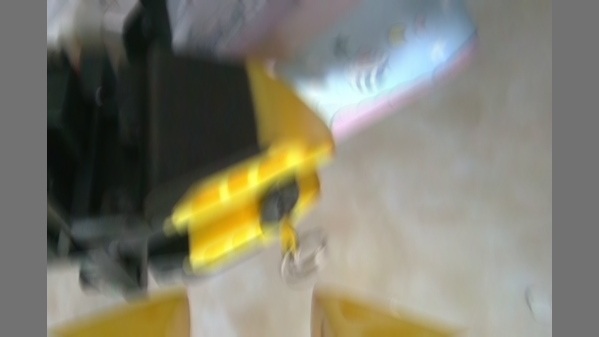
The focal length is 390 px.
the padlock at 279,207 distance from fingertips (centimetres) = 5
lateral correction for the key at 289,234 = right
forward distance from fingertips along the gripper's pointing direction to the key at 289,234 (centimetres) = 6
